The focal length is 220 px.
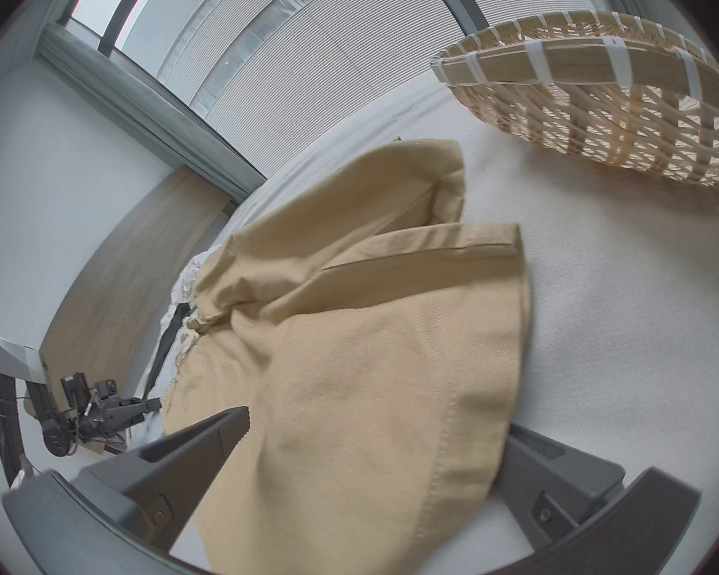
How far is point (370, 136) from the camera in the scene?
0.348 metres

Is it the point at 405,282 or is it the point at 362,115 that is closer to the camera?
the point at 405,282

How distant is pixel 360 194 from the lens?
125mm

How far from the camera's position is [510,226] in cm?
8.2

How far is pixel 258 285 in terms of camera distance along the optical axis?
0.593ft

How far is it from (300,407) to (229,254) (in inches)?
9.42

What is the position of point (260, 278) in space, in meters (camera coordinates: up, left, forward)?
(0.008, 0.085, 0.179)

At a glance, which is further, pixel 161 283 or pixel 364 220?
pixel 161 283

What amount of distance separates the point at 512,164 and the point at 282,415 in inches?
7.75

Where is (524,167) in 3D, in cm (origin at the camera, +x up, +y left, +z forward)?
(7.6, -10.4, 11.0)

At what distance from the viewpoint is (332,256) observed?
138mm

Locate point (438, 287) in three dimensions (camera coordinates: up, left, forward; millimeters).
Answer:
(0, -37, 100)

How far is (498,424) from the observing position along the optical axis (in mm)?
54

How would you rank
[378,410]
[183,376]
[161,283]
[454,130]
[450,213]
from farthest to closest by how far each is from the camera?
[161,283], [183,376], [454,130], [450,213], [378,410]

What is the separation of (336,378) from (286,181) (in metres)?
0.584

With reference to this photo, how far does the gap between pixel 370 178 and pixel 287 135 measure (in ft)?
4.096

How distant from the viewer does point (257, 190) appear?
3.652 ft

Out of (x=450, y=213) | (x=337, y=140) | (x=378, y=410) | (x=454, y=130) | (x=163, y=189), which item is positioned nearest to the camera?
(x=378, y=410)

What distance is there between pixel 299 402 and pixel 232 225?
1.009 meters

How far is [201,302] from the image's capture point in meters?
0.276

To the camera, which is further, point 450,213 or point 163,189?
point 163,189

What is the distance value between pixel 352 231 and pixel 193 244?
121.1cm

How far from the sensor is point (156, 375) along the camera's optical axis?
0.337m
